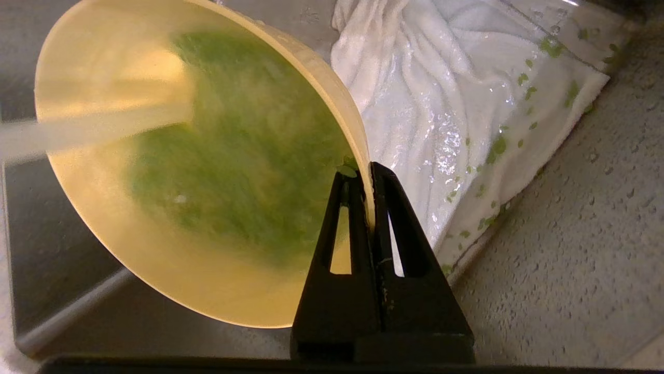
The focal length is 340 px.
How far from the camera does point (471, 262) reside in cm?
37.1

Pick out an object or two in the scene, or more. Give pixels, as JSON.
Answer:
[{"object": "white cloth", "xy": [446, 104]}]

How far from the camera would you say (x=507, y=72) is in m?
0.337

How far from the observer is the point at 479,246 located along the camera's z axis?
0.369 m
